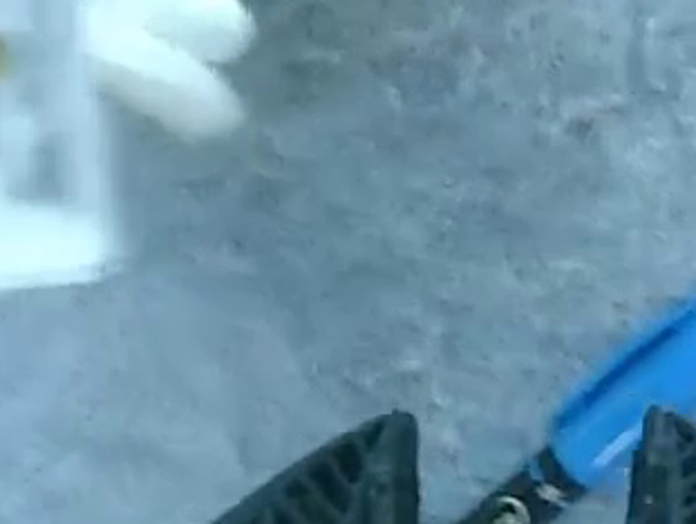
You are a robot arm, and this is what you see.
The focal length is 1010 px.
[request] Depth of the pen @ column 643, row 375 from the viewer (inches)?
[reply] 6.2 inches
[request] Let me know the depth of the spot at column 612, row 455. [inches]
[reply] 6.3 inches
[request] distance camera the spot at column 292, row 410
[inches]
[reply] 7.9 inches
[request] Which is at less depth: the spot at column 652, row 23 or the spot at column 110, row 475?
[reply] The spot at column 652, row 23
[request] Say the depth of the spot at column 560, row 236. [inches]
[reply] 6.8 inches
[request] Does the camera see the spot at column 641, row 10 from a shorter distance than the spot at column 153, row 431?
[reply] Yes
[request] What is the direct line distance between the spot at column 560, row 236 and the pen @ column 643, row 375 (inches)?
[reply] 1.2 inches
